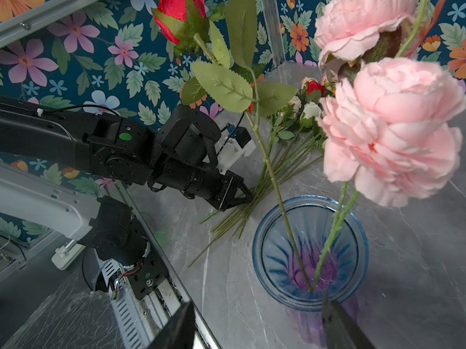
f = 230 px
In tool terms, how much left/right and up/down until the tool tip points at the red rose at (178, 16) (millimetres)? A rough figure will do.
left 76 mm; up 123 mm
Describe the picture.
A wrist camera looks down at a grey table with flowers standing in a clear glass vase, more stems lying beside it, and a black robot arm in front of floral wallpaper.
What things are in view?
Pink and red flowers, green stems, a glass vase, robot arms, a grey table and floral wallpaper.
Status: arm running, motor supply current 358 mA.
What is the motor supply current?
358 mA
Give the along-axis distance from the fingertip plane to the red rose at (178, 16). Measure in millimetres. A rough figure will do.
210 mm
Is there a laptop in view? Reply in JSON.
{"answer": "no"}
